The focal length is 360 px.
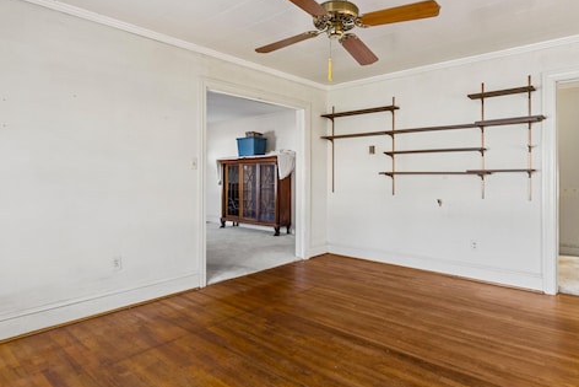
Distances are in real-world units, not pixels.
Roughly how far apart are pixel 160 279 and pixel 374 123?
3280 mm

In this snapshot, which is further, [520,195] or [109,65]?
[520,195]

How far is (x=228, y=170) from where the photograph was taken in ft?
26.1

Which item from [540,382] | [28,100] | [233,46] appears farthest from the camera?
[233,46]

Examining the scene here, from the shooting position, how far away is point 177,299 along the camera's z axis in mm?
3497

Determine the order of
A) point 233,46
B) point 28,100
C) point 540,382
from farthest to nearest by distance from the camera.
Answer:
point 233,46 → point 28,100 → point 540,382

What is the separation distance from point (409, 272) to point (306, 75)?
2823 millimetres

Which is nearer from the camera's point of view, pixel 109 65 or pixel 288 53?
pixel 109 65

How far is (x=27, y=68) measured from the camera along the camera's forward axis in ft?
8.71

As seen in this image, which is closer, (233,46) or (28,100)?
(28,100)

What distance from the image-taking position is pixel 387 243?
4790 millimetres

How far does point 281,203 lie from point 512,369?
16.8 ft

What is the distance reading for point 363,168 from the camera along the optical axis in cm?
499

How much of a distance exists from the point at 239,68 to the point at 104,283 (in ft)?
8.59

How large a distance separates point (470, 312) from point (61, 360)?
3.11 metres

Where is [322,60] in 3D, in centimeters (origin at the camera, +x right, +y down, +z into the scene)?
(37, -152, 404)

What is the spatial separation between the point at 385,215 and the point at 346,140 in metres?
1.21

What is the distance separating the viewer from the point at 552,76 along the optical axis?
349 centimetres

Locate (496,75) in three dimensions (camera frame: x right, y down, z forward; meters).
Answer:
(2.25, -1.29, 3.83)

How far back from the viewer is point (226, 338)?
2.67 meters

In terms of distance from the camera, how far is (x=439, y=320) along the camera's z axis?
2.98 metres

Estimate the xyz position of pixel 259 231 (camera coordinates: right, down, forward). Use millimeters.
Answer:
(-610, 765, 7439)

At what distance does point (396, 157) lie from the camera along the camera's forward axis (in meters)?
4.66
